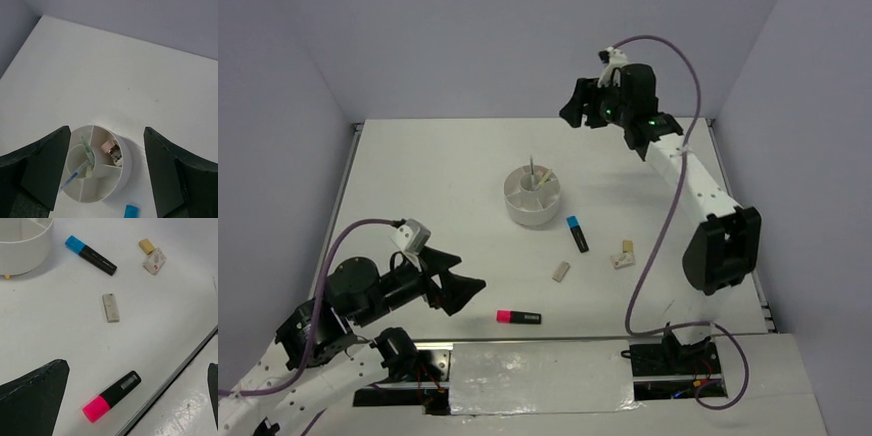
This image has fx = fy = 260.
I need the distance between the fingertips and the pink highlighter located at (111, 396). (in centimetres)
=> 25.7
I need the distance between the fingertips and the metal strip located at (172, 378). (in centimetres)
=> 33.0
